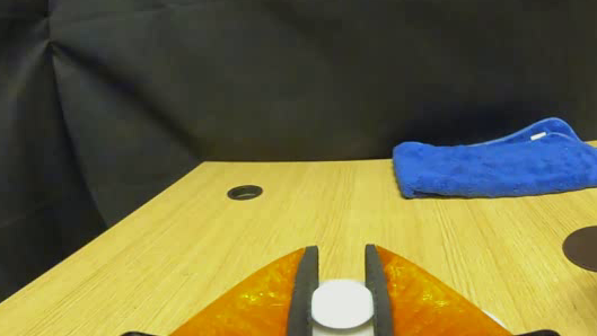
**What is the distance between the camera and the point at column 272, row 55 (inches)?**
22.1

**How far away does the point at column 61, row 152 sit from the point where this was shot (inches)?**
23.9

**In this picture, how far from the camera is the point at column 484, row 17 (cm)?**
45.2

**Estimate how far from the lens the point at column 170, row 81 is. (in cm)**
61.0

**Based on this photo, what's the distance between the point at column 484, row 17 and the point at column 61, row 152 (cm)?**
80.8

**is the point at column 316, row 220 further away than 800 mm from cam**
nope

